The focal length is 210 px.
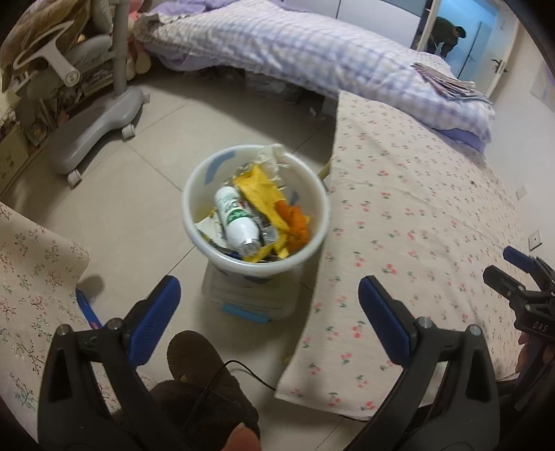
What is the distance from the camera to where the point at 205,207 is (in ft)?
1.061

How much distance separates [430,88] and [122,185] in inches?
39.31

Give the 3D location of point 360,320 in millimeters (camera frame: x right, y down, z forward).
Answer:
(94, 104, 186)

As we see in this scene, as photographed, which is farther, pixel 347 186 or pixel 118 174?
pixel 118 174

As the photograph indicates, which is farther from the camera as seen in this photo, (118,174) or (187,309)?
(118,174)

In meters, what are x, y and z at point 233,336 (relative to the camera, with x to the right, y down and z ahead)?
(-0.083, 0.273, 0.435)

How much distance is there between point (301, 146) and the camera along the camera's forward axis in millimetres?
774

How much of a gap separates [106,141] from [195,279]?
78.1 cm

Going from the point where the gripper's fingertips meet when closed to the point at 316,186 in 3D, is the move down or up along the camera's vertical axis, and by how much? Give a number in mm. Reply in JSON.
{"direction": "up", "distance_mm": 78}

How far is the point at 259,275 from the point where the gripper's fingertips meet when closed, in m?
0.095

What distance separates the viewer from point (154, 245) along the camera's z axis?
52.2cm

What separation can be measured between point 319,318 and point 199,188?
222mm

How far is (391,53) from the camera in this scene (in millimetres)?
422

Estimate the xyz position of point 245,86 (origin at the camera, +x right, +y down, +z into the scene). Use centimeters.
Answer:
(-12.5, -70.3, 97.7)

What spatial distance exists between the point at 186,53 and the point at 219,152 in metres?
0.868

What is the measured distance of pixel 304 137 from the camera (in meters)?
0.802

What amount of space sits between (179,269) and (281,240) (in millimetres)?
351

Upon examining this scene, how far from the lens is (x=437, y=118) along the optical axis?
1.223ft

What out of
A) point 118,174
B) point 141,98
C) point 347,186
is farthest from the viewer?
point 141,98

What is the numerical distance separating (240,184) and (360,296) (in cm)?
20.6

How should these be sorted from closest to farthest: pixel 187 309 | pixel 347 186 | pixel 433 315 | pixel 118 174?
pixel 433 315 → pixel 347 186 → pixel 187 309 → pixel 118 174

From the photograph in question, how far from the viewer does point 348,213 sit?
10.02 inches

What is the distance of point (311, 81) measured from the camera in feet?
1.827

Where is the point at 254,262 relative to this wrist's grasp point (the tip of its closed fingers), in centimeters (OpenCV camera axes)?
(-1.7, 1.6, 11.5)

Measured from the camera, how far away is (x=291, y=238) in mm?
275

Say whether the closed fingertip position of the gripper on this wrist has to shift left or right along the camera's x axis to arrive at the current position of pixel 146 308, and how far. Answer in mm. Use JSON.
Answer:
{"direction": "left", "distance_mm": 50}
